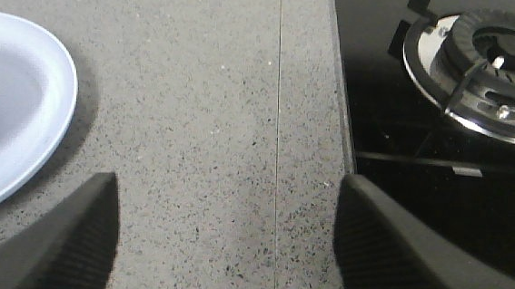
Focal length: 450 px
[request] If you read the photo like a line of Hebrew text, does the black hob at column 456, row 176 come before or after the middle?
[reply] Before
[request] Relative to the gripper in the camera image, which side does the black hob at column 456, row 176 leave unoccupied, left or right?
[reply] Left
